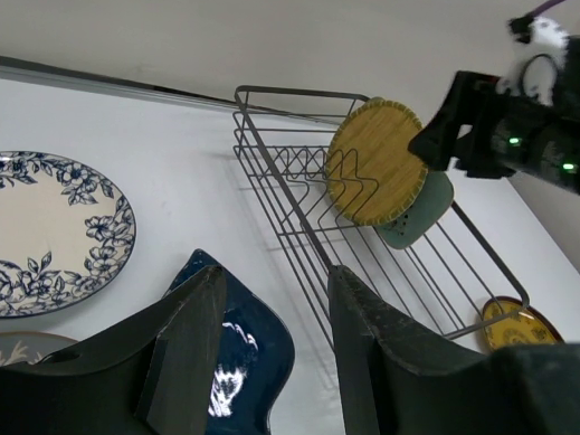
[request] Find the teardrop plate. Give the pixel, then the depth in meters.
[reply] (248, 369), 0.418 meters
[request] Compute the depth of pixel (387, 330) in camera coordinates. Reply in plain English.
[reply] It's about 0.087 meters away.
[request] How far does the camera sit from pixel (351, 22)? Reply in plain English.
[reply] Close to 0.724 meters.
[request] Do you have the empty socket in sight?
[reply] no
